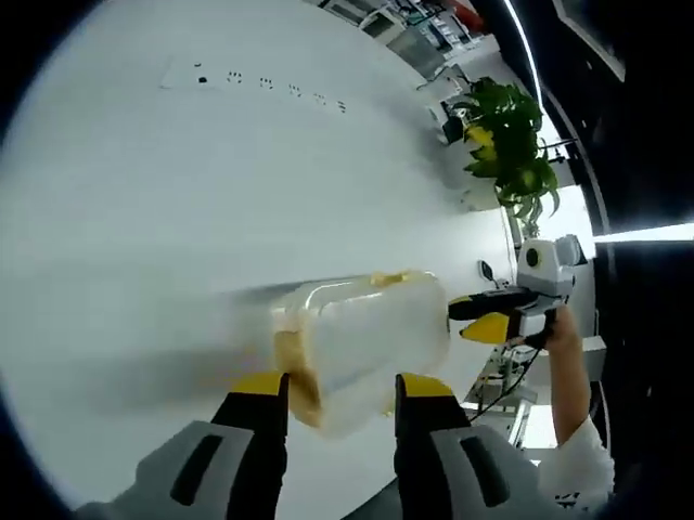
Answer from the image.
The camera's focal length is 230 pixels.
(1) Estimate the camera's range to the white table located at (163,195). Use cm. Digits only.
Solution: 13.5
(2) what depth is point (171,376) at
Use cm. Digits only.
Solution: 12.0
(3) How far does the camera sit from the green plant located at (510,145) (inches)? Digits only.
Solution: 13.1
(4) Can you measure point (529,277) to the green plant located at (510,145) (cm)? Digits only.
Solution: 31.8
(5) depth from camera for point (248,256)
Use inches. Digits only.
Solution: 7.1
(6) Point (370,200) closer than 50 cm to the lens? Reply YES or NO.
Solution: YES
